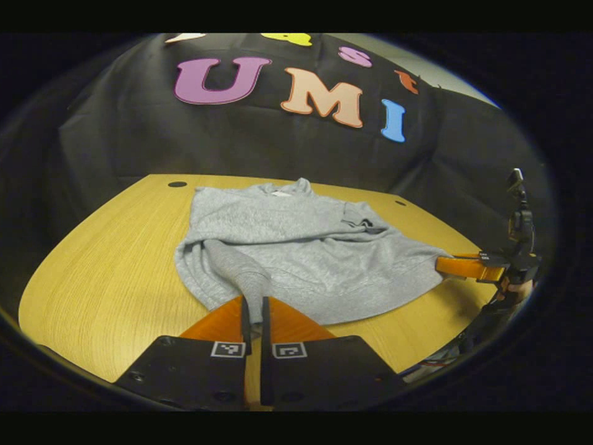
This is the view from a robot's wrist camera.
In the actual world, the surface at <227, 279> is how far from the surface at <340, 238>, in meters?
0.231 meters
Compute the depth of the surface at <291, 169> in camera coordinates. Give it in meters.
0.723 meters
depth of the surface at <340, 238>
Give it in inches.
14.1 inches
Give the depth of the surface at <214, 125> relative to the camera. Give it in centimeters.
53.5 centimeters
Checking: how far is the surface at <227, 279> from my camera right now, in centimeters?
18.8 centimeters
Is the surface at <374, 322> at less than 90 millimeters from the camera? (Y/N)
N
